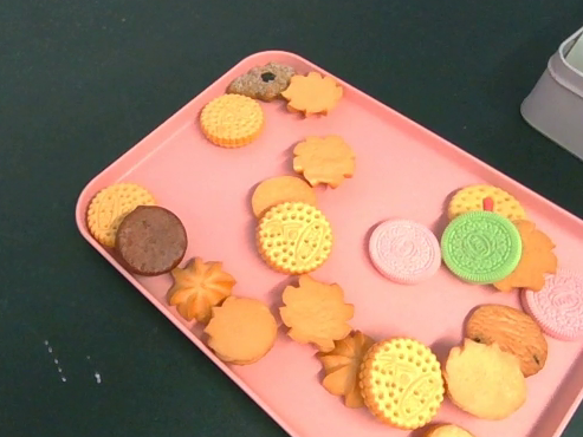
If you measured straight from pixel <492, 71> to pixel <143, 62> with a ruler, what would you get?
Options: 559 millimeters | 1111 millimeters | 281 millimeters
281 millimeters
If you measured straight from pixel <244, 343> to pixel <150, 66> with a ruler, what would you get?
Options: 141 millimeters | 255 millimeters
255 millimeters
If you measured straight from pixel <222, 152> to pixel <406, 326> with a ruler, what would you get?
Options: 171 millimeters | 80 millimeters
171 millimeters
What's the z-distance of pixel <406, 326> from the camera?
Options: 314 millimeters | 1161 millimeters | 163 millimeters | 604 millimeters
314 millimeters
